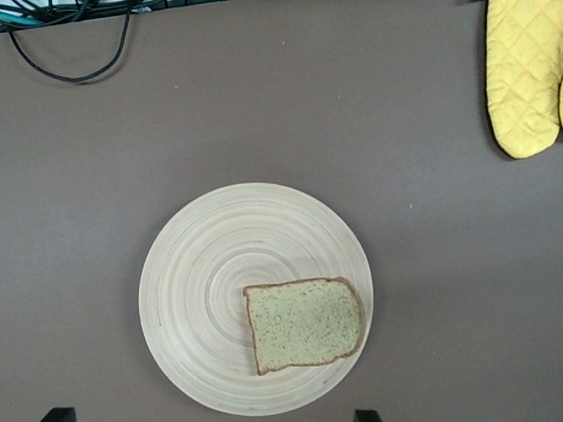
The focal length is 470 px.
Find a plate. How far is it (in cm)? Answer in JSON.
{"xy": [249, 233], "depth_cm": 61.9}
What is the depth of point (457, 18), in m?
0.640
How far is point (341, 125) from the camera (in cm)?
63.9
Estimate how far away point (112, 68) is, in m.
0.620
